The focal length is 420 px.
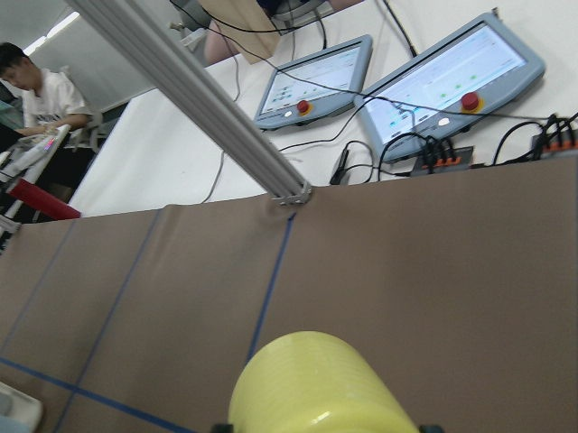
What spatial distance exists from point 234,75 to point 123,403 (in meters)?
0.999

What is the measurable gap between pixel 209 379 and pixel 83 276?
0.539 metres

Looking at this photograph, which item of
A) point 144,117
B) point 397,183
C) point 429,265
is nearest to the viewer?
point 429,265

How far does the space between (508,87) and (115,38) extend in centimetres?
58.8

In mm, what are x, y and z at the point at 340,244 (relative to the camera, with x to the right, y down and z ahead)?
(74, 43, 611)

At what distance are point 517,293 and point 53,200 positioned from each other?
1392mm

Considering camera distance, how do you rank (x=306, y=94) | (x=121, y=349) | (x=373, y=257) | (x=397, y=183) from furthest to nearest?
(x=306, y=94), (x=121, y=349), (x=397, y=183), (x=373, y=257)

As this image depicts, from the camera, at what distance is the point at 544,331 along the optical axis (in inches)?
16.23

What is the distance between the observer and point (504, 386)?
1.336 feet

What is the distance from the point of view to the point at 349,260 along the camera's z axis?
58.7 cm

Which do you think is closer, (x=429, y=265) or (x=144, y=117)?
(x=429, y=265)

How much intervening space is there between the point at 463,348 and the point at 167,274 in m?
0.561

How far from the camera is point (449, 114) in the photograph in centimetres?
71.8

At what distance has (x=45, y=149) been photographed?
6.868ft

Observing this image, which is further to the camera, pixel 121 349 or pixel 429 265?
pixel 121 349

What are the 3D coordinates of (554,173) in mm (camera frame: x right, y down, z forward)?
(309, -49, 488)

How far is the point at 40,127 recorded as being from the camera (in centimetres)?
230.8

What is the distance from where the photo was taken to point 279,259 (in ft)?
2.181

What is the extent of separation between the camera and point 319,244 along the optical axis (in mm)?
633

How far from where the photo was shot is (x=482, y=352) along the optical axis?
433mm

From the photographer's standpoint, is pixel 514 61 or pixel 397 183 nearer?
pixel 397 183

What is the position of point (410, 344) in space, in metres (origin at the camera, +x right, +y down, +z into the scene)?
(0.138, 0.148, 0.480)

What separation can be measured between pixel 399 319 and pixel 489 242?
140mm
